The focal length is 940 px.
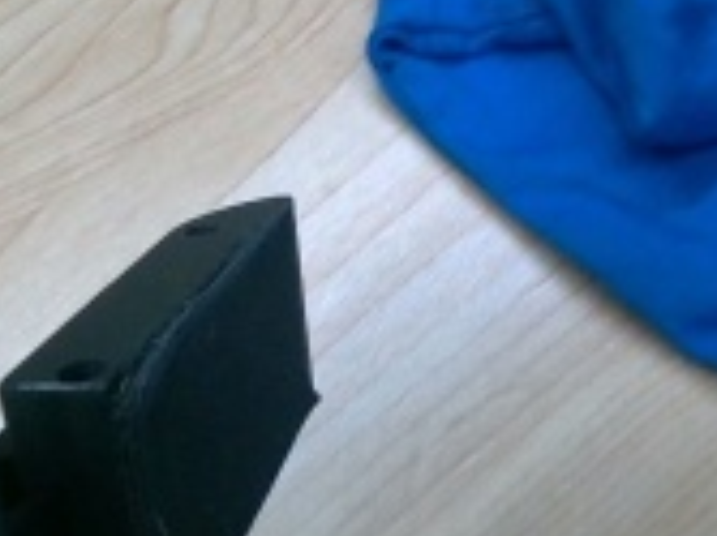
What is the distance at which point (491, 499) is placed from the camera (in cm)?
13.3

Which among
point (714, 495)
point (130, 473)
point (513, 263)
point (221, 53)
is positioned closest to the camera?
point (130, 473)

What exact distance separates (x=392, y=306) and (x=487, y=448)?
28mm

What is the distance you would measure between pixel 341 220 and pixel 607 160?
0.150ft

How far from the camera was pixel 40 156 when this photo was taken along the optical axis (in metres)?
0.18

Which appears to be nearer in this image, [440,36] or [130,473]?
[130,473]

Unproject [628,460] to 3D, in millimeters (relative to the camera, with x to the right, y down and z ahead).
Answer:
(39, 28, 132)

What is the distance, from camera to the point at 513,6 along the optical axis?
6.46 inches

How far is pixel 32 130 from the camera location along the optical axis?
0.18 meters

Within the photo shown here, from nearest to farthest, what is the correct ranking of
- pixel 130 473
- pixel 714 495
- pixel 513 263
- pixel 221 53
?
pixel 130 473, pixel 714 495, pixel 513 263, pixel 221 53

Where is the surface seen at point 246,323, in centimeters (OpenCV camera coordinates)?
(-1.0, 0.5, 9.3)

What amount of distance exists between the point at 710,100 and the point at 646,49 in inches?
0.58

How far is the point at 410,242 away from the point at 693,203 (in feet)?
0.15

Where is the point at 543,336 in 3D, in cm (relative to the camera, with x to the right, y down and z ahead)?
(2.9, 1.1, 14.3)

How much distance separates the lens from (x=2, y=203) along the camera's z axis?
17.3 cm

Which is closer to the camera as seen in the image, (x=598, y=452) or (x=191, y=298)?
(x=191, y=298)

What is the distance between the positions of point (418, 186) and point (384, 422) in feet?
0.14

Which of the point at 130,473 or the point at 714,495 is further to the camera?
the point at 714,495

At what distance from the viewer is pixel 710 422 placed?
132mm

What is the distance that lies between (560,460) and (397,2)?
0.09 metres

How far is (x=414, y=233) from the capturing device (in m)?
0.16

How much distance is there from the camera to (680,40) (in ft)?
0.45

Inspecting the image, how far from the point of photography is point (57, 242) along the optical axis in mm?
167
